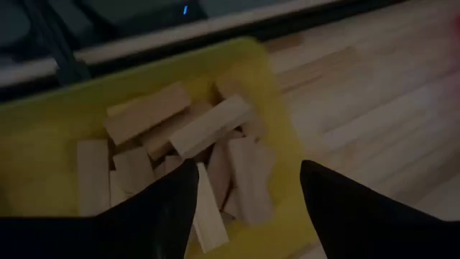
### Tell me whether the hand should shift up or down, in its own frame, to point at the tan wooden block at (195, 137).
down

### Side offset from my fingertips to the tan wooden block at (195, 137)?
43 mm to the left

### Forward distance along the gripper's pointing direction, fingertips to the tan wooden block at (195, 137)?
102 mm

